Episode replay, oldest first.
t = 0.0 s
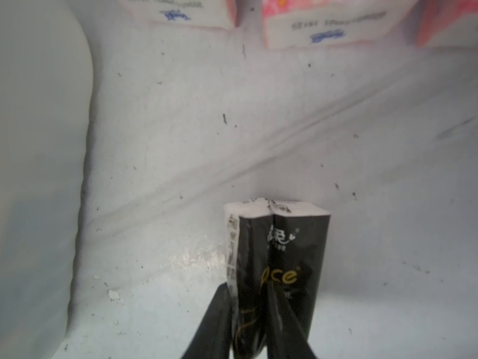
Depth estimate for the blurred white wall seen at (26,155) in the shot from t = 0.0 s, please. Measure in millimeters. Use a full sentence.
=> The blurred white wall seen at (26,155) in the shot from t = 0.0 s appears at a camera distance of 89 mm.
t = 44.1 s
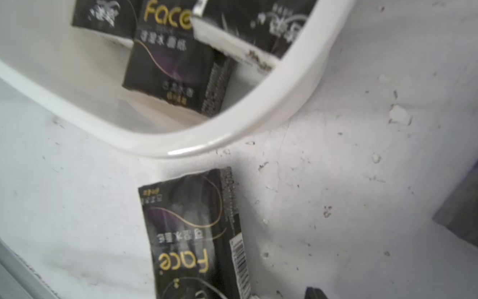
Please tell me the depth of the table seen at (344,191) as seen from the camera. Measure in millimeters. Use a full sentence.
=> The estimated depth of the table seen at (344,191) from the camera is 105 mm.
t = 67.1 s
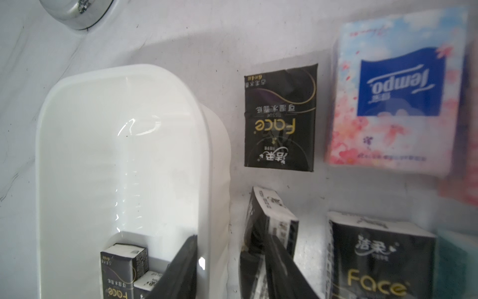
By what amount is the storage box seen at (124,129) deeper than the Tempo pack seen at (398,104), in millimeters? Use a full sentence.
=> The additional distance from the camera to the storage box seen at (124,129), beyond the Tempo pack seen at (398,104), is 97 mm.
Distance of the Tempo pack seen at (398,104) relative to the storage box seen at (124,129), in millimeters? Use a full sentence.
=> The 3D distance between the storage box seen at (124,129) and the Tempo pack seen at (398,104) comes to 218 mm.
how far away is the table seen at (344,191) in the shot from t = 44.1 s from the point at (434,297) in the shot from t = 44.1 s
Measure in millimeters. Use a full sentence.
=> The actual distance between the point at (434,297) in the shot from t = 44.1 s and the table seen at (344,191) in the shot from t = 44.1 s is close to 51 mm.
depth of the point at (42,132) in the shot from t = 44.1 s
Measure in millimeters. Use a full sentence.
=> The z-distance from the camera to the point at (42,132) in the shot from t = 44.1 s is 189 mm.
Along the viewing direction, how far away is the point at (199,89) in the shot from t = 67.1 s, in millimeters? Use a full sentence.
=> Along the camera's viewing axis, the point at (199,89) in the shot from t = 67.1 s is 153 mm out.
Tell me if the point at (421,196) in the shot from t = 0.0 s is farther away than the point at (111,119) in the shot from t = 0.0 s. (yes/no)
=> no
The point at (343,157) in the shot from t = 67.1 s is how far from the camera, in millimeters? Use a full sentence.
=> Relative to the camera, the point at (343,157) in the shot from t = 67.1 s sits at a depth of 91 mm.
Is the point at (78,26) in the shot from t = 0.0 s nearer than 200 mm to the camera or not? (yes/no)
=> yes
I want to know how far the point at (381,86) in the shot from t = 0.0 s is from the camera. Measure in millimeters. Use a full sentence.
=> The point at (381,86) in the shot from t = 0.0 s has a depth from the camera of 89 mm.
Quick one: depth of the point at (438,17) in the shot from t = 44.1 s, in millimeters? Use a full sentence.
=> The picture puts the point at (438,17) in the shot from t = 44.1 s at a depth of 95 mm.
